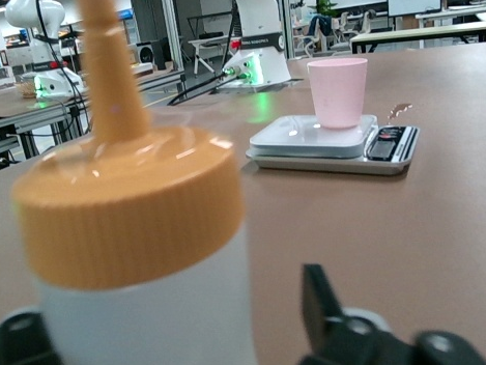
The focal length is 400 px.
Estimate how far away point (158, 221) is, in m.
0.079
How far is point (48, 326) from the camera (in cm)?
9.3
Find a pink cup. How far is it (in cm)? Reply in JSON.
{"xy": [338, 90], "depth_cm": 49.9}
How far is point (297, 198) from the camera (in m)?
0.424
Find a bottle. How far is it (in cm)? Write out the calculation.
Pixel: (147, 296)
Edges: (12, 194), (238, 172)
Apparent span = sqrt((238 - 12)**2 + (194 - 172)**2) = 227 px
True span ~ 4.8 cm
Distance = focal length * true span / apparent span = 400 * 4.8 / 227 = 8.5 cm
